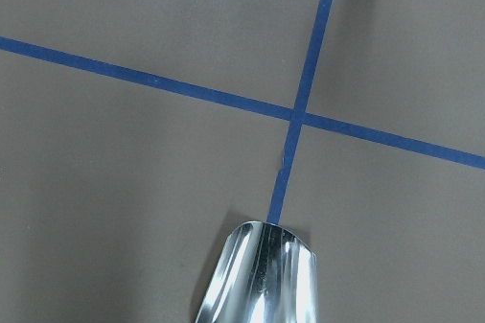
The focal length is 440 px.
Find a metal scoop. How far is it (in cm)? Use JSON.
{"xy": [256, 322], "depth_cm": 32.9}
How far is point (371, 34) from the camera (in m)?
0.364
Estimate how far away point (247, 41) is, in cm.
36.0
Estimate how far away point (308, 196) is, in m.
0.358
